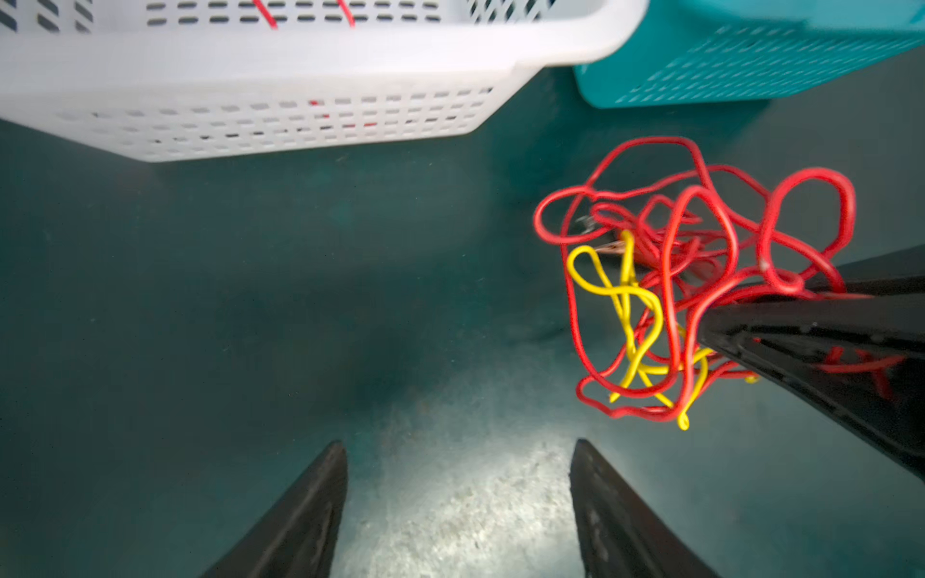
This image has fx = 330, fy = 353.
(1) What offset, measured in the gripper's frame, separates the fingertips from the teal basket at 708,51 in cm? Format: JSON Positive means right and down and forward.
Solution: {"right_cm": 13.1, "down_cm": -11.1, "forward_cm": 13.4}
